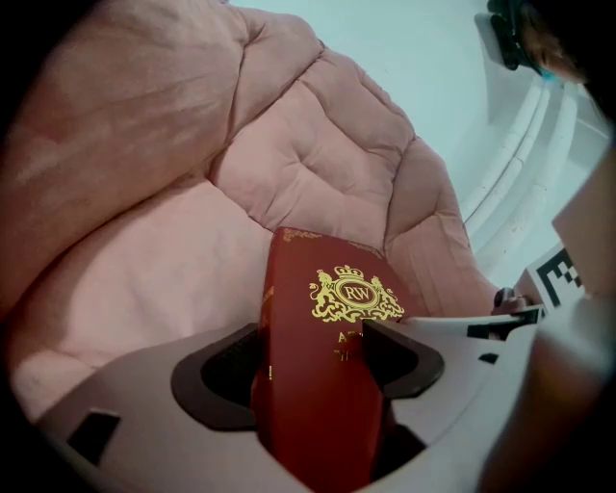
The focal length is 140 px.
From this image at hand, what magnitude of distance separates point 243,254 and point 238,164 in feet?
0.435

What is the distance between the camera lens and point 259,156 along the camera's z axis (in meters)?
0.185

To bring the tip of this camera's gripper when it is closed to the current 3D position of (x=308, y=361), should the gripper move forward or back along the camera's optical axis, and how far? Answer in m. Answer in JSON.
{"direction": "back", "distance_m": 0.041}

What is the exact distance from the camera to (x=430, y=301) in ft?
0.613

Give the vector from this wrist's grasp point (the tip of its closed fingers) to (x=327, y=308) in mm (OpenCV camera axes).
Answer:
(5, -9, -10)

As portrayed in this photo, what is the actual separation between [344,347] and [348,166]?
1.071 ft

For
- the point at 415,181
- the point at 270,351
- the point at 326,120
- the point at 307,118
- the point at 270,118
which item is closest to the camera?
the point at 270,351

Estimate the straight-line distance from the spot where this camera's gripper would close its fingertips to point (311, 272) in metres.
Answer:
0.035

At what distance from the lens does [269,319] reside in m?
0.085

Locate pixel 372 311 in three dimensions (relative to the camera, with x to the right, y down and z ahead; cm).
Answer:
(5.1, 5.2, 10.7)

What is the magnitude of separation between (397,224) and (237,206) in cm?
33.2

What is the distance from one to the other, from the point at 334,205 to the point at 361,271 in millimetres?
173

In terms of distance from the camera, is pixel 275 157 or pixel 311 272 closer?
pixel 311 272

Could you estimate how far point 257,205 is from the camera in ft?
0.653

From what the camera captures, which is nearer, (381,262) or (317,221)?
(381,262)

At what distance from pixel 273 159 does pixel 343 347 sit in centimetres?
24.5

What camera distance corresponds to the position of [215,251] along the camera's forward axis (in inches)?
4.06

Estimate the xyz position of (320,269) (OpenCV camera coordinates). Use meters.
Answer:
(0.009, 0.018, 0.121)

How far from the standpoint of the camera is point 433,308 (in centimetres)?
18.0

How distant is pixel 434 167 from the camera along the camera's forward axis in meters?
0.312

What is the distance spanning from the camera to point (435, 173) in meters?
0.303

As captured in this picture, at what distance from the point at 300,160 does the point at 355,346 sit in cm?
29.3

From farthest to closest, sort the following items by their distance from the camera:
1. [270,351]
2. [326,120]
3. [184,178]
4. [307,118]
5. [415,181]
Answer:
[415,181]
[326,120]
[307,118]
[184,178]
[270,351]

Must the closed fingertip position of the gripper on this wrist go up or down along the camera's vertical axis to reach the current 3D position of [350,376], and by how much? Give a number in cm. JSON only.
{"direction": "down", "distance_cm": 2.2}

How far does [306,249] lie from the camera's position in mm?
131

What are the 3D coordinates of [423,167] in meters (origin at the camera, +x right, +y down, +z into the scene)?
(0.322, -0.231, 0.321)

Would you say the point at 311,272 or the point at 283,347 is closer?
the point at 283,347
